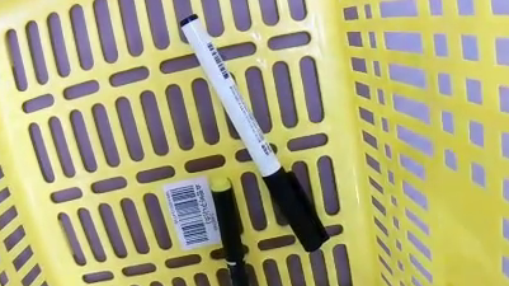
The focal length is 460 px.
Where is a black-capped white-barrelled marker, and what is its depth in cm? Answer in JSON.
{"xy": [288, 196], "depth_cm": 23.7}
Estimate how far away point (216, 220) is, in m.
0.246
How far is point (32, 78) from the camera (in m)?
0.204
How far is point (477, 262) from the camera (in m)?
0.140
